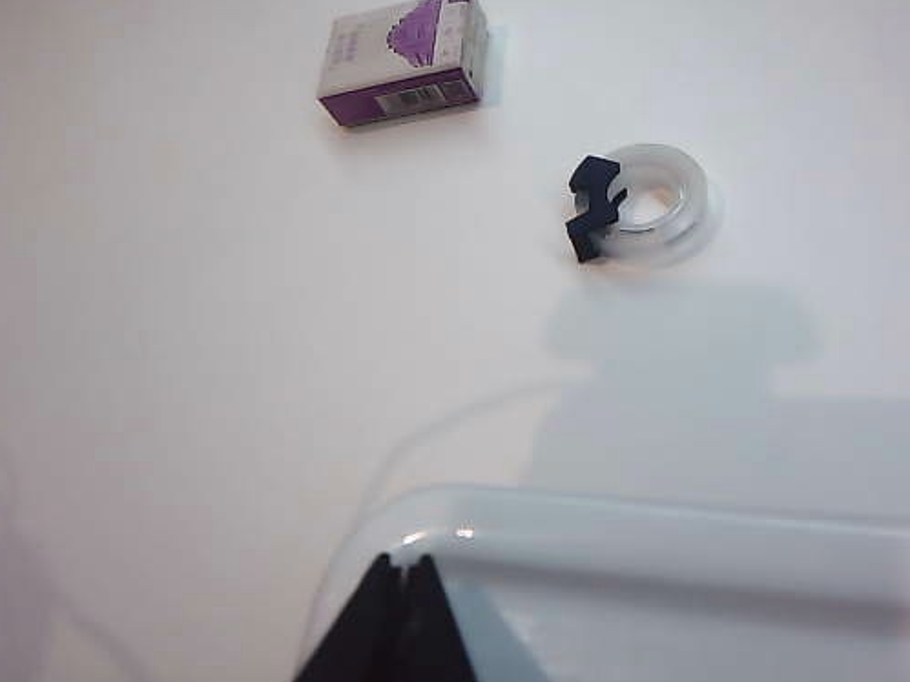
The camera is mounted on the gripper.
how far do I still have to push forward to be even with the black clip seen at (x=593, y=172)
23.0 centimetres.
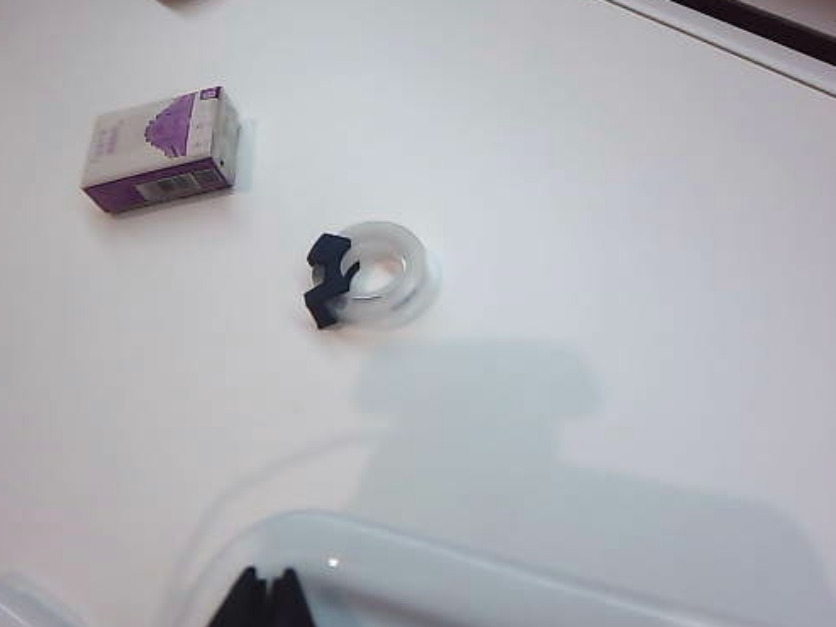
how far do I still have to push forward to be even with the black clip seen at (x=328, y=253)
23.2 centimetres.
